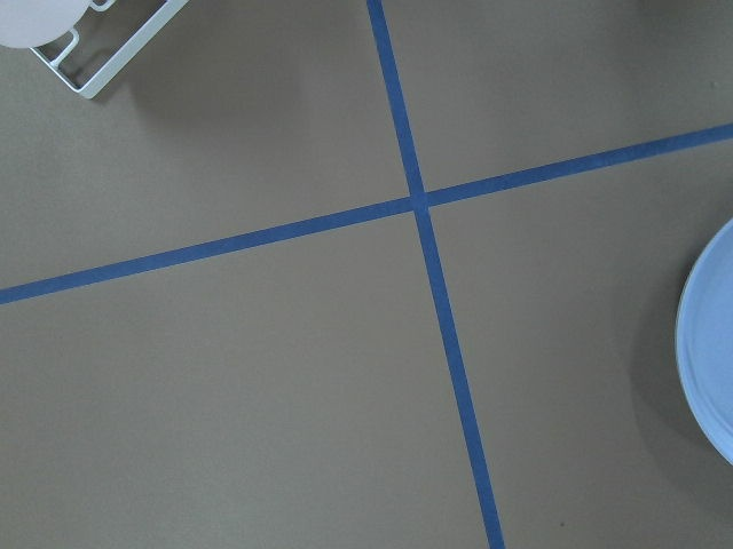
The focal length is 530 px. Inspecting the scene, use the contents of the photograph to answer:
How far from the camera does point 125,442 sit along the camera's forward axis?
361 mm

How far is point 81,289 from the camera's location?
36.3cm

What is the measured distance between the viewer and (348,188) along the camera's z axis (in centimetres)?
35.6

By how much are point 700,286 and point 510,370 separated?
0.427 ft

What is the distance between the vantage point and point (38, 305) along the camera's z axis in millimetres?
365

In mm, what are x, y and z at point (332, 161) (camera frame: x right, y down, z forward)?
(-23, -78, 356)

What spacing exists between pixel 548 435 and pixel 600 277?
109 mm

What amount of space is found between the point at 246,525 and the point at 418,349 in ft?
0.543

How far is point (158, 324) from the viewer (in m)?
0.361

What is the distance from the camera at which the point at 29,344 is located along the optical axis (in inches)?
14.36

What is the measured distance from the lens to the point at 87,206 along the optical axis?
36.4 cm

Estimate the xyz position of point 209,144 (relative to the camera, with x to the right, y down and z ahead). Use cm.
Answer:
(-10.7, -9.0, 36.0)

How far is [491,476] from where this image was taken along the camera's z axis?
0.350m

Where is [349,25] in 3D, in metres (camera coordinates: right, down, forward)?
(-0.011, -0.169, 0.357)

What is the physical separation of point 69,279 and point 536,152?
326 millimetres

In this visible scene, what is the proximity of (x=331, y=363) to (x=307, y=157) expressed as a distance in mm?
139

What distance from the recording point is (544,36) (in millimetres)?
351

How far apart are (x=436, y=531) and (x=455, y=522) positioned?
0.014 m
